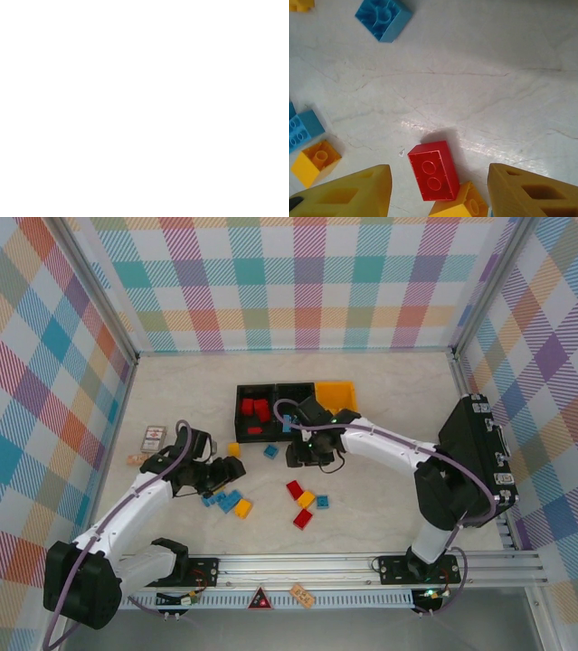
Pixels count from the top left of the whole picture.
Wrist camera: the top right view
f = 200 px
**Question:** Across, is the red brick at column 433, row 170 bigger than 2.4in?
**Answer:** no

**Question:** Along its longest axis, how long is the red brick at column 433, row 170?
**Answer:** 2.0in

